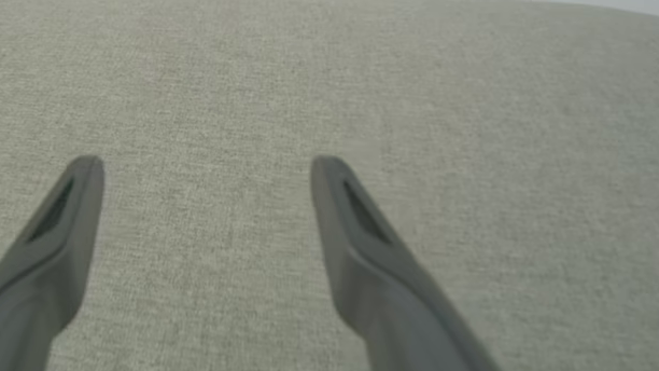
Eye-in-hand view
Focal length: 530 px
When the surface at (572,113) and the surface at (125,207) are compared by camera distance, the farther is the surface at (572,113).
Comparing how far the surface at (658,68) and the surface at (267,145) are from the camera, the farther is the surface at (658,68).
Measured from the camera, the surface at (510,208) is 9.7 inches away.
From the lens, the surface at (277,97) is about 10.9 inches away.
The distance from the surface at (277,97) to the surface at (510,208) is 4.7 inches.
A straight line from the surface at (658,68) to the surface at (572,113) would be 3.4 inches long.
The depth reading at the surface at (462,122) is 11.1 inches.
